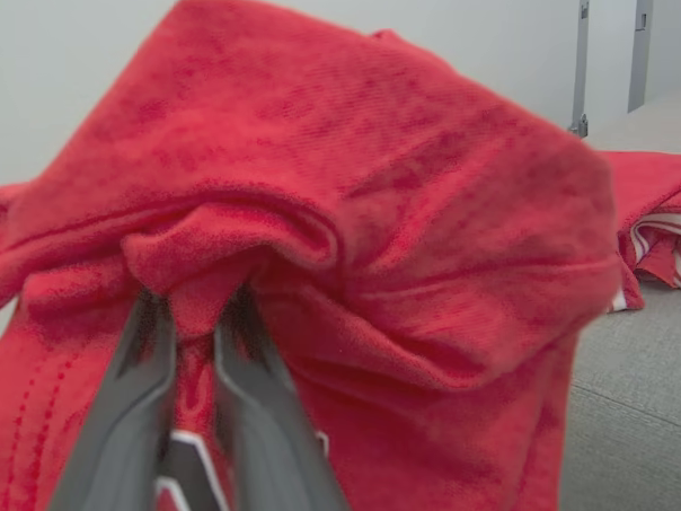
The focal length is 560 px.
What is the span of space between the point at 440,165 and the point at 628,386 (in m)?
0.41

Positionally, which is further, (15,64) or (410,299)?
(15,64)

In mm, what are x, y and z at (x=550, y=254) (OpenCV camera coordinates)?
(35, 0, 103)

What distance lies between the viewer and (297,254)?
82 millimetres

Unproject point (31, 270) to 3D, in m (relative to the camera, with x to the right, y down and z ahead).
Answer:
(-0.055, 0.003, 0.090)

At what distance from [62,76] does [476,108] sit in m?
0.58

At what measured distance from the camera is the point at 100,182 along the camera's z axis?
0.280 feet

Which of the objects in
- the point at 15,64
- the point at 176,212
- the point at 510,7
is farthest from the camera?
the point at 510,7

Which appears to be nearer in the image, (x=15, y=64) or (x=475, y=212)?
(x=475, y=212)

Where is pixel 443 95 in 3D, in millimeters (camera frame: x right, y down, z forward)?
(16, -25, 93)

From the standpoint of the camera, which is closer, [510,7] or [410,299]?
[410,299]

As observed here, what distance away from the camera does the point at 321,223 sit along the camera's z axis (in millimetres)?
83

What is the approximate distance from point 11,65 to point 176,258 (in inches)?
22.06

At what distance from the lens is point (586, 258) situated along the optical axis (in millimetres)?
107

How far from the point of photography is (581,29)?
150.7cm

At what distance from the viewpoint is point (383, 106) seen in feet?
0.30

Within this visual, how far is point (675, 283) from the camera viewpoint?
1.630 ft

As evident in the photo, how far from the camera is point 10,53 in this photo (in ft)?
1.64

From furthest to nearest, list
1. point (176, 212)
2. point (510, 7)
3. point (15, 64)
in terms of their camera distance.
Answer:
point (510, 7) > point (15, 64) > point (176, 212)

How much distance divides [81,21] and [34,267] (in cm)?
57.5

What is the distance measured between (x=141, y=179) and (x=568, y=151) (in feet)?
0.23

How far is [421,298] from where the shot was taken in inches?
3.71

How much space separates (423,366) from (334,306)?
0.056ft
